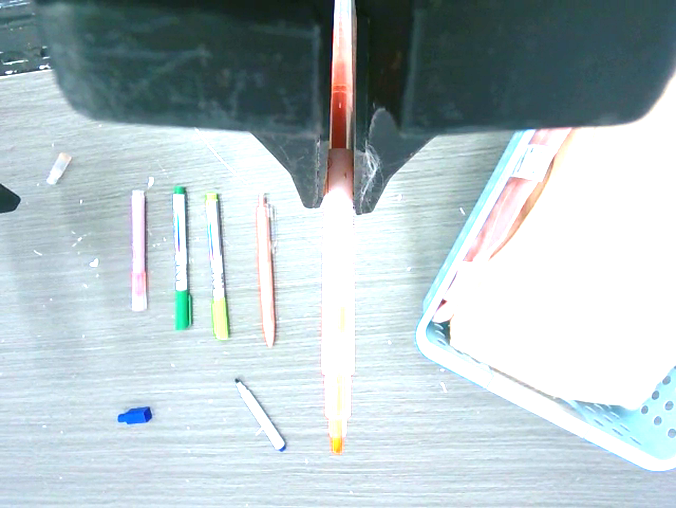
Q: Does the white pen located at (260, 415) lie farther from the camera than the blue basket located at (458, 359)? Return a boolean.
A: true
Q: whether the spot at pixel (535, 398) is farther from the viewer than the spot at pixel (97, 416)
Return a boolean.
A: false
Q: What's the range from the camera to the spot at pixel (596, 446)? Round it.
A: 38 cm
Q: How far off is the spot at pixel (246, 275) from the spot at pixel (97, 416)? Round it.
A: 24 cm
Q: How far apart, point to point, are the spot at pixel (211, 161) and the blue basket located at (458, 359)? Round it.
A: 28 cm
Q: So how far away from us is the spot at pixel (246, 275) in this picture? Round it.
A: 40 cm
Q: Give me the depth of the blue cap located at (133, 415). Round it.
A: 43 cm
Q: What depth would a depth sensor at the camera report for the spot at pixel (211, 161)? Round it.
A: 39 cm
